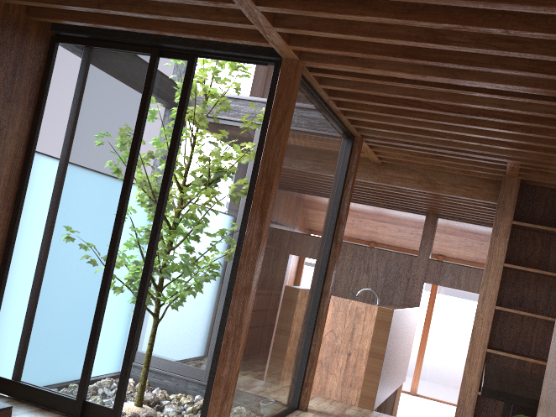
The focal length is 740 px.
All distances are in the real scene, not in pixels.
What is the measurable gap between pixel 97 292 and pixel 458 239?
5.81 metres

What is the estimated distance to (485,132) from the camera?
205 inches

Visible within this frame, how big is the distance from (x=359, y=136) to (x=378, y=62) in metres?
2.10

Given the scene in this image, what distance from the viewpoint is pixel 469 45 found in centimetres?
342

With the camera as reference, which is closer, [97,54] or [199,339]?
[97,54]

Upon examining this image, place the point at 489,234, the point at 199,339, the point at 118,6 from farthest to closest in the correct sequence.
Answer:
the point at 489,234
the point at 199,339
the point at 118,6

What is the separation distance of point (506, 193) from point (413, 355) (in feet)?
17.1

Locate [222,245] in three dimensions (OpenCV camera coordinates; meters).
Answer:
(-0.49, 0.32, 6.44)

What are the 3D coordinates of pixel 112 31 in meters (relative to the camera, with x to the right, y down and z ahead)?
(-1.01, -1.09, 4.55)

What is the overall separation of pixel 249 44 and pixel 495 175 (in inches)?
142

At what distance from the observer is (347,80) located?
4.64 m

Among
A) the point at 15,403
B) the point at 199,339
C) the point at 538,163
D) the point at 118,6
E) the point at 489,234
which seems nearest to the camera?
the point at 118,6

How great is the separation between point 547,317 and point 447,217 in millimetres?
2918

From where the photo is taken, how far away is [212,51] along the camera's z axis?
439 centimetres

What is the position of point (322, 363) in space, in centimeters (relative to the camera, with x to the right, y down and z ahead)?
(42, 144, 692)

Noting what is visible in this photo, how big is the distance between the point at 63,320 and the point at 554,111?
312 centimetres

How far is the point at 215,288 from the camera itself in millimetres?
6409

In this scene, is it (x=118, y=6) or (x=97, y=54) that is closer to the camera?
(x=118, y=6)

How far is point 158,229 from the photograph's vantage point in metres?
4.39

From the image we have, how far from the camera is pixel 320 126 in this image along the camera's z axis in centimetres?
521

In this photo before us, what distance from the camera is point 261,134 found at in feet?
14.0

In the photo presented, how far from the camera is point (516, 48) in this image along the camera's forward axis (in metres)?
3.36

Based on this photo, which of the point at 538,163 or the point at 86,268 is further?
the point at 538,163
